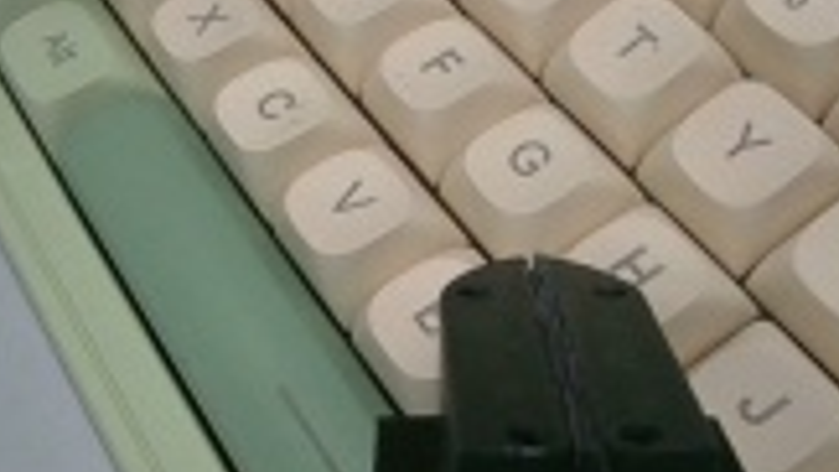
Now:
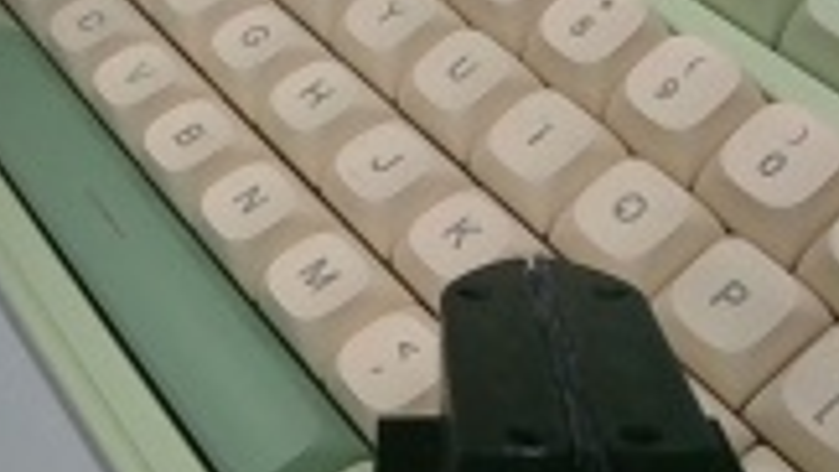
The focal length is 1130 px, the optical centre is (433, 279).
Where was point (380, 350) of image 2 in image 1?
out of view
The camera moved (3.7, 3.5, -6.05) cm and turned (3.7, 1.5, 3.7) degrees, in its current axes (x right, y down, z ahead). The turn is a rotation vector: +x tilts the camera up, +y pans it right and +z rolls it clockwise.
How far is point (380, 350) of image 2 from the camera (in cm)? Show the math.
In image 1: out of view, so can't triangulate
Depth by eye ≈ 15.2 cm
